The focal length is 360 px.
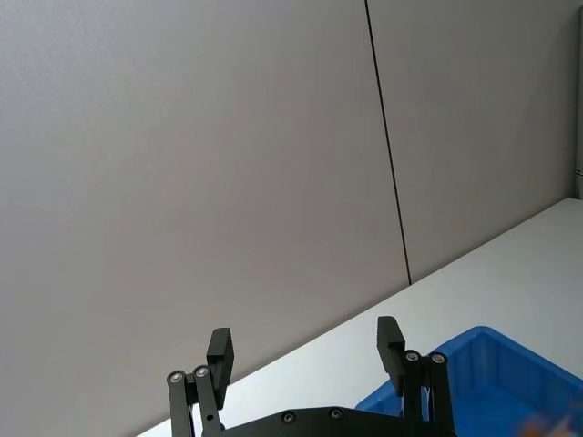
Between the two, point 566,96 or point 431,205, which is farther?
point 566,96

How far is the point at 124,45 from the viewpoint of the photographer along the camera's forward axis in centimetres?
34.7

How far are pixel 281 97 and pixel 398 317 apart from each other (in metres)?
0.341

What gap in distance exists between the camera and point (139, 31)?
351 millimetres

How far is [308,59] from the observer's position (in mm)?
435

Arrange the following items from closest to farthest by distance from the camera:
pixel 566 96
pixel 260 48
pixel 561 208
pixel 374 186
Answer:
pixel 260 48, pixel 374 186, pixel 566 96, pixel 561 208

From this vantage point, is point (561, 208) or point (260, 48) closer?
point (260, 48)

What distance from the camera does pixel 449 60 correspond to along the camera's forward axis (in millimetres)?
526

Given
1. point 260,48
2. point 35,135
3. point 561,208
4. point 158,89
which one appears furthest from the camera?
point 561,208

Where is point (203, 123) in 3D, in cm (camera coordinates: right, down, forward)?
(-9.9, -9.9, 39.5)

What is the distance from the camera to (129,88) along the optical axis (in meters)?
0.357

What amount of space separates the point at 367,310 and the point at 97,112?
43.5 cm

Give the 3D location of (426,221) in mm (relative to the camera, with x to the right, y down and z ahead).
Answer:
(215, 14, 577)

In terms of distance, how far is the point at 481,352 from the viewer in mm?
368

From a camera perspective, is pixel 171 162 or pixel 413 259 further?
pixel 413 259

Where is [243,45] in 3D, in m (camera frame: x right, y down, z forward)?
(-0.055, -0.186, 0.398)

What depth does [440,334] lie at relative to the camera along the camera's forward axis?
468 millimetres

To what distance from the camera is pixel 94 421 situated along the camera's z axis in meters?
0.402

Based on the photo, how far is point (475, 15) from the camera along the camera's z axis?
20.73 inches

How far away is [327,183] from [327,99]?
108 mm

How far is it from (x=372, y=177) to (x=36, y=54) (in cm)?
40.3

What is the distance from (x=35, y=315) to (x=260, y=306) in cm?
24.6

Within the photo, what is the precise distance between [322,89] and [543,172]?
50.2 centimetres
